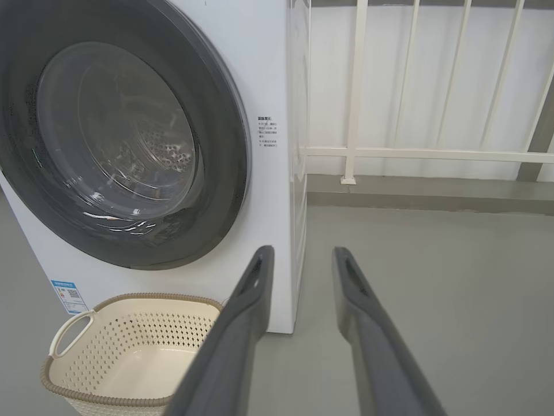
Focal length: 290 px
<question>what depth is the washing machine at <271, 69> at
Give it in cm.</question>
<answer>38.5</answer>
<question>What's the distance to the surface at <222, 253> from the camera position? Give it in cm.</question>
<answer>53.5</answer>
<question>What is the distance between the camera and the surface at <348, 240>? Give it in cm.</question>
<answer>95.8</answer>
<question>depth of the surface at <484, 151>
Give it in cm.</question>
<answer>112.3</answer>
